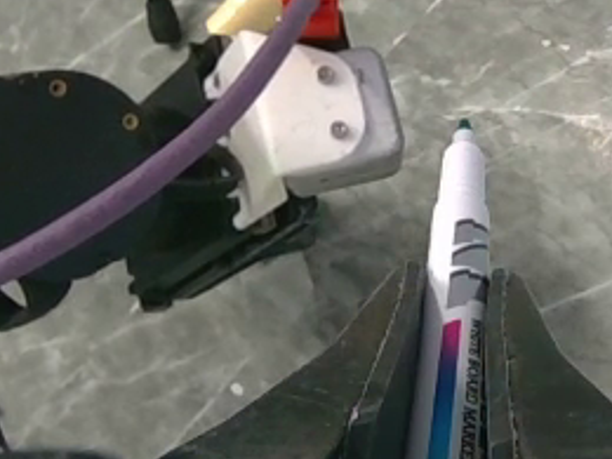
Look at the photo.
depth of the spot at pixel (453,191)
(Unit: inches) Format: JSON
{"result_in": 6.5}

depth of the spot at pixel (161,180)
(Unit: inches) Format: JSON
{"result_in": 9.9}

depth of the spot at pixel (24,177)
(Unit: inches) Format: JSON
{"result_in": 9.9}

